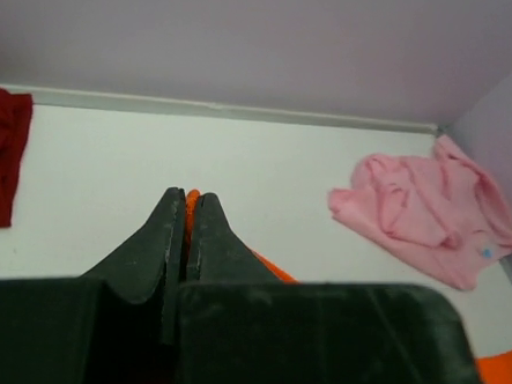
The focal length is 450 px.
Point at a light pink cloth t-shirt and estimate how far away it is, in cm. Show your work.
Pixel: (437, 211)
Edges: (369, 156), (485, 265)
Size in pixels = sqrt((485 - 369)**2 + (265 - 156)**2) = 159 px
Actual size ~ 27.4 cm
Distance from the camera = focal length * actual size / size in pixels = 450 * 27.4 / 159 = 77.5 cm
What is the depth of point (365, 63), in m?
0.784
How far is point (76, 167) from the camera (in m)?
0.656
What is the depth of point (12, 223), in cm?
58.0
